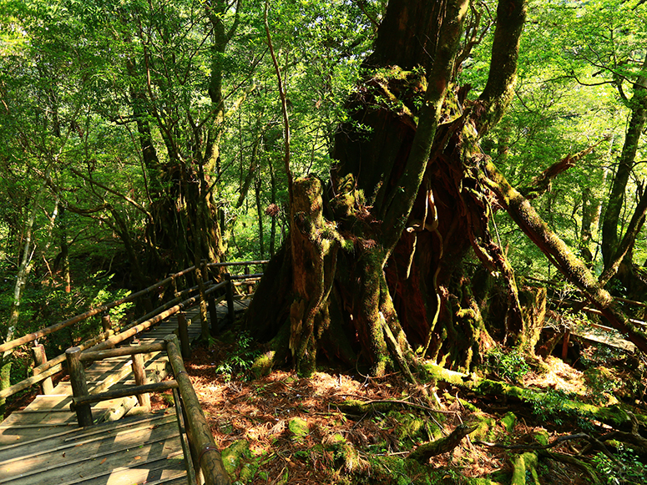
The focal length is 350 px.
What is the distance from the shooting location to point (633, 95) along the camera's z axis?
975 cm

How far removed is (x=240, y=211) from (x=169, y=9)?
410 inches

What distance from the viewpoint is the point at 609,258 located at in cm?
1020

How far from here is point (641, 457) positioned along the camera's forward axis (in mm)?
4703

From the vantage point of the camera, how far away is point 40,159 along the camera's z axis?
8.02 metres

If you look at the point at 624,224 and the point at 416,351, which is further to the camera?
the point at 624,224

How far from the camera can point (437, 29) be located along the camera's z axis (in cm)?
629

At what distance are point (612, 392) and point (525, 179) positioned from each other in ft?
19.2

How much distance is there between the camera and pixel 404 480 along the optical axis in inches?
142

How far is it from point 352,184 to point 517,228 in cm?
811

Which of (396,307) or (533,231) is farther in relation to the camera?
(396,307)

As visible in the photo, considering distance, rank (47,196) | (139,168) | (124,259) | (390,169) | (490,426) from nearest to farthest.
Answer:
(490,426) → (390,169) → (47,196) → (139,168) → (124,259)

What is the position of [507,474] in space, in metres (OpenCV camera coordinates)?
(2.14, 2.70, 4.10)

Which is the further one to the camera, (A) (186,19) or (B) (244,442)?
(A) (186,19)

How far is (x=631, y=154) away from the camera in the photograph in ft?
32.1

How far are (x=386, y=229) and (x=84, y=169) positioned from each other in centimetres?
889

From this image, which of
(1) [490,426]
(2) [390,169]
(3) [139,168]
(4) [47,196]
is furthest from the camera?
(3) [139,168]

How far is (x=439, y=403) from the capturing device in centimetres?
498

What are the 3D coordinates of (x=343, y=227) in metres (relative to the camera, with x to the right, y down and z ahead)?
(0.33, -0.25, 5.81)

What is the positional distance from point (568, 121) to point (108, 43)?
13.8 meters

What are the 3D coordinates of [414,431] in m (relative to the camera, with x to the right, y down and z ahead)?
(1.14, 2.36, 4.40)

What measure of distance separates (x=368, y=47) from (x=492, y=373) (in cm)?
693

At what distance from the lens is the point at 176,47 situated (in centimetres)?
662
